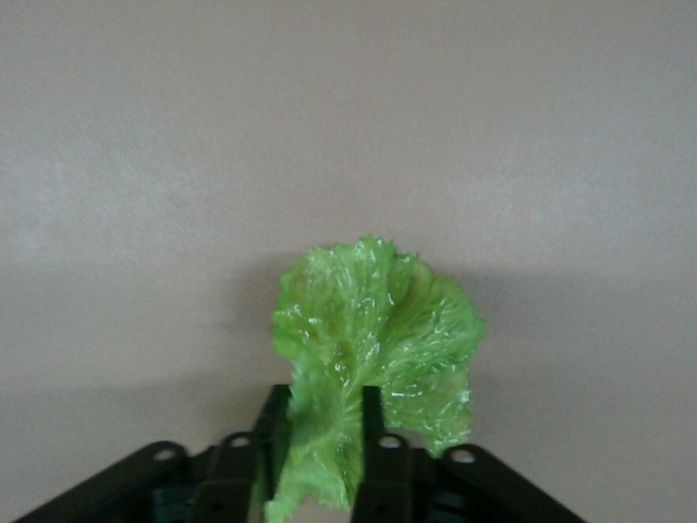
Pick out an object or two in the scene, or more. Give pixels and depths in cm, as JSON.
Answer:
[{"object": "ruffled leaf", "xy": [375, 348], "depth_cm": 16.3}]

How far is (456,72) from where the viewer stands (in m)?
0.20

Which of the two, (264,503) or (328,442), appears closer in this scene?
(264,503)

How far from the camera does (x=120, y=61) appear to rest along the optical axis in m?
0.18

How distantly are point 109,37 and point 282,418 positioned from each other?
0.17 meters

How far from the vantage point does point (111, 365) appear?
0.611 ft

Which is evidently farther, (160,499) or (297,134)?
(297,134)

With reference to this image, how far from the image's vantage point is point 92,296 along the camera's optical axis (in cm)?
18.4

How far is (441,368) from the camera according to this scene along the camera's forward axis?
0.17 m

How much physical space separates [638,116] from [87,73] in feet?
0.88

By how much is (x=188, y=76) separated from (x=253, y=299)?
10.3 cm

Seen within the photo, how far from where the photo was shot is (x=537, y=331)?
8.53 inches

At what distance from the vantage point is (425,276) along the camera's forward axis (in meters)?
0.18

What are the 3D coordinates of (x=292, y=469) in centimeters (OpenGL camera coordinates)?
(-2.2, -7.5, -15.6)

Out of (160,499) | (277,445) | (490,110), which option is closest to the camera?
(160,499)

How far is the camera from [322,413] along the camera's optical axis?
0.16m

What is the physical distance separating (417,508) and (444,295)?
8.8cm

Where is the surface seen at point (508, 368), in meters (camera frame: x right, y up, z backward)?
(0.080, -0.052, -0.215)
